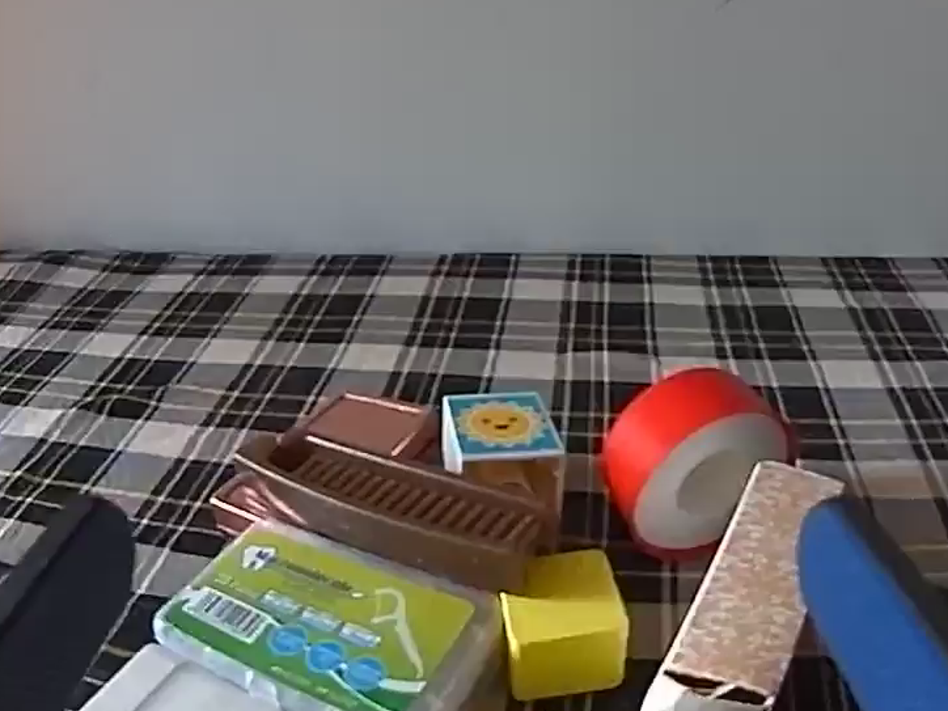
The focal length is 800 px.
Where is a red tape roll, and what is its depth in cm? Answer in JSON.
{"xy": [690, 461], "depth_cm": 20.5}
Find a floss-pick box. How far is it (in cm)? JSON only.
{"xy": [330, 644], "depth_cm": 17.1}
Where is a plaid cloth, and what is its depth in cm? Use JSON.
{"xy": [94, 350], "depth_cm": 36.2}
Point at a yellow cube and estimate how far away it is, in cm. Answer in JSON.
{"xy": [566, 621], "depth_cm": 17.6}
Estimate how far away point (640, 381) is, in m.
0.31
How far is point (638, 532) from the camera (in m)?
0.21
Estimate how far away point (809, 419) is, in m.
0.28
